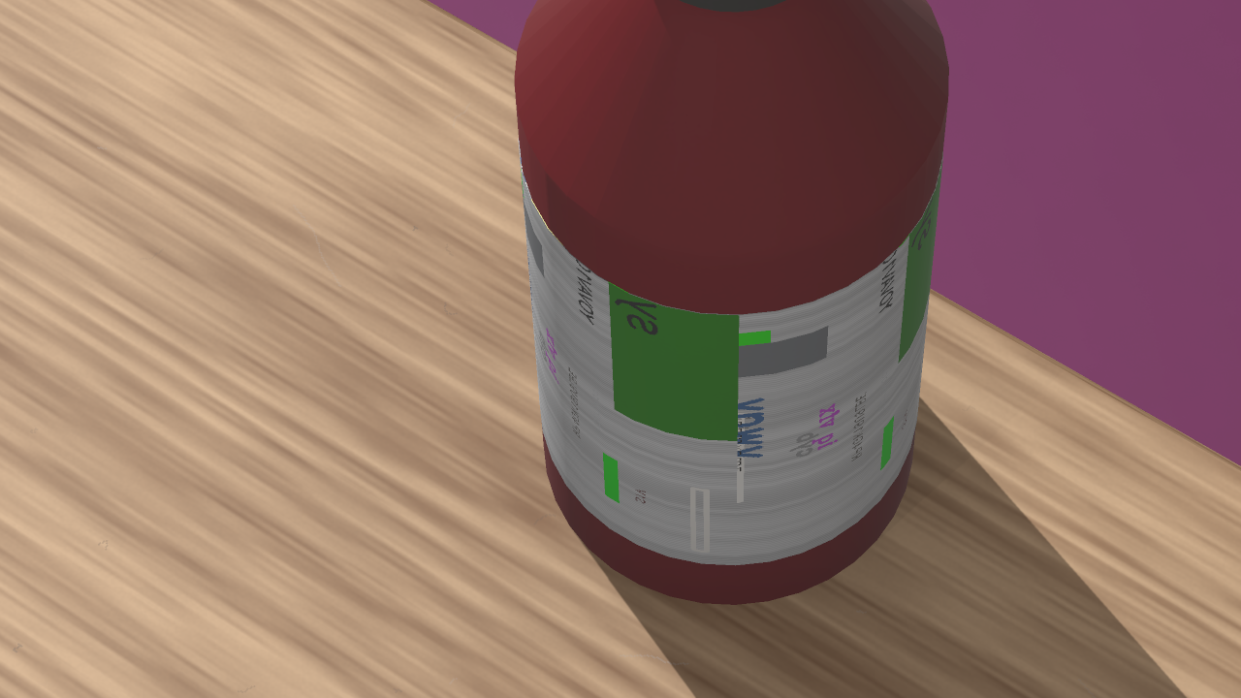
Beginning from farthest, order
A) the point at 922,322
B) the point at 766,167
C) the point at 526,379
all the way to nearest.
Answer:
1. the point at 526,379
2. the point at 922,322
3. the point at 766,167

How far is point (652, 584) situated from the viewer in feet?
2.049

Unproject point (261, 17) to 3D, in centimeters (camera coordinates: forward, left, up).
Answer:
(69.2, 6.9, 6.4)

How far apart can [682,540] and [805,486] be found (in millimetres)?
26

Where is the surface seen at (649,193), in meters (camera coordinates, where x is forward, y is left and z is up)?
(0.526, -0.004, 0.023)

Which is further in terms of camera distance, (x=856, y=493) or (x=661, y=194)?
(x=856, y=493)

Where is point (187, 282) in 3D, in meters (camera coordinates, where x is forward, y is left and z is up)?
(0.661, 0.079, 0.012)

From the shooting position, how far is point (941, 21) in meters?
1.591

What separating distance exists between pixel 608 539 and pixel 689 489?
3.4 cm

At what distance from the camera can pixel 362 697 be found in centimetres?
61.7

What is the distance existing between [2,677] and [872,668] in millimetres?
150

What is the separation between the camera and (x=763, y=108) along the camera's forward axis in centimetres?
51.8

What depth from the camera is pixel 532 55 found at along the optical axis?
0.542m

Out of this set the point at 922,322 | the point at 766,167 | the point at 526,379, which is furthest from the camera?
the point at 526,379

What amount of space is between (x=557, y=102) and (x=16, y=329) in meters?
0.163

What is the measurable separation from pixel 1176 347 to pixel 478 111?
864 mm

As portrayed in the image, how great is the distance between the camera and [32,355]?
25.74 inches

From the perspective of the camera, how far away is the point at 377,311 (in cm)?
65.7

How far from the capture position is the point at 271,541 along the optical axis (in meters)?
0.633

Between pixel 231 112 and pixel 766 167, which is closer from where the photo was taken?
pixel 766 167

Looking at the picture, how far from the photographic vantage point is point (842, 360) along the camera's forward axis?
1.846ft

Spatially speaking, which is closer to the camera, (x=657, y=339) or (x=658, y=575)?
(x=657, y=339)
